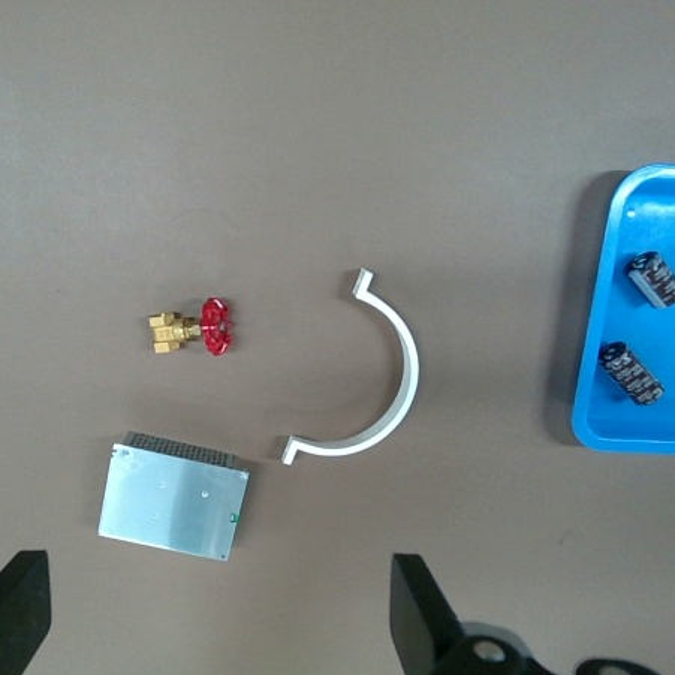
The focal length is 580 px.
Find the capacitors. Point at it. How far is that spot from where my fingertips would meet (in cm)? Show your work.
Where the fingertips would meet: pixel (219, 585), depth ≈ 16.4 cm
Capacitors: pixel (632, 371), depth ≈ 53.4 cm
Forward = object depth − fingertip depth = 53.4 − 16.4 = 37.0 cm
Right of the fingertips ≈ 35.9 cm
Down from the fingertips ≈ -5.6 cm
Distance = √(forward² + right² + down²) = √(37.0² + 35.9² + (-5.6)²) = 51.9 cm
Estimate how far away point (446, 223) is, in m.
0.532
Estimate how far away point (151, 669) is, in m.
0.640
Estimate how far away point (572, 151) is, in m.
0.519
